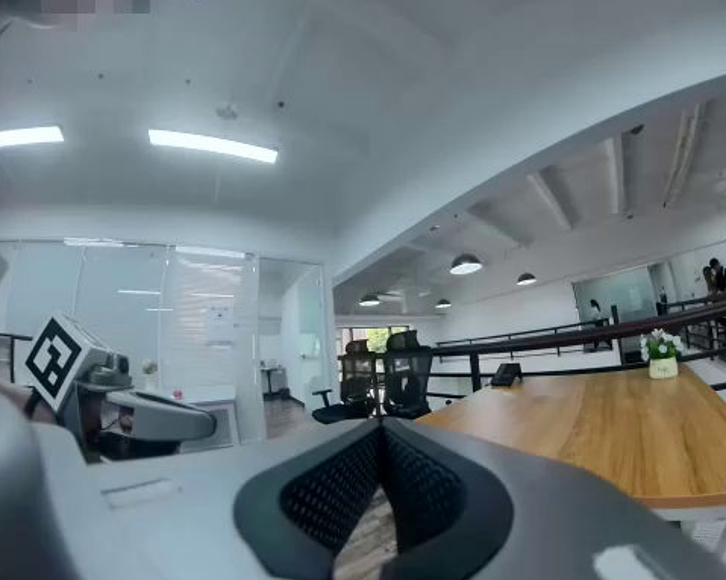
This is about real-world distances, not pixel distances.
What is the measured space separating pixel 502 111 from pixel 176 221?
12.103 ft

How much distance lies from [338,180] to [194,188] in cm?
207.8

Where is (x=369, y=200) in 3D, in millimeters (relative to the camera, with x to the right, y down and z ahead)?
(68, -1158, 2879)

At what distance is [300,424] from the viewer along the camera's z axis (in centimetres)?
305.4

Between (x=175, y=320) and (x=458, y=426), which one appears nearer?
(x=458, y=426)

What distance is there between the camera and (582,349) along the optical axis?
165.95 inches

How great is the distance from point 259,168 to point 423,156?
225.1cm

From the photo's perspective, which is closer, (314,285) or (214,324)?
(214,324)

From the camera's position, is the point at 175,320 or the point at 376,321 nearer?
the point at 175,320

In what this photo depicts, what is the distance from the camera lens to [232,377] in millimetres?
2440

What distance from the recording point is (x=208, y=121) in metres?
2.006

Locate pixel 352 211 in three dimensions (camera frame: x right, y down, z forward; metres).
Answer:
(-0.160, -1.136, 3.236)

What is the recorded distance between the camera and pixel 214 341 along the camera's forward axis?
2453 mm

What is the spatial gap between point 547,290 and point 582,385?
6040mm

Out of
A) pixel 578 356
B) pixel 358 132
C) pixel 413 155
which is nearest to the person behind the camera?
pixel 413 155

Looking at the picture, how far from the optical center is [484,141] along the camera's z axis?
149.9 centimetres

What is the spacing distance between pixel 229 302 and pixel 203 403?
4.839ft

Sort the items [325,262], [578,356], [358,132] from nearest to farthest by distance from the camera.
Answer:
[358,132], [325,262], [578,356]

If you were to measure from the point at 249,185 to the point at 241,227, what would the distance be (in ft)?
2.281

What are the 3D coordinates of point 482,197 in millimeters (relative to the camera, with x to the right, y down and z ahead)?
(967, -776, 1677)

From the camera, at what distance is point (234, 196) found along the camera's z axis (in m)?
2.963

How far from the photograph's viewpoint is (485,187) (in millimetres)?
1541

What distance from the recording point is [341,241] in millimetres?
3412
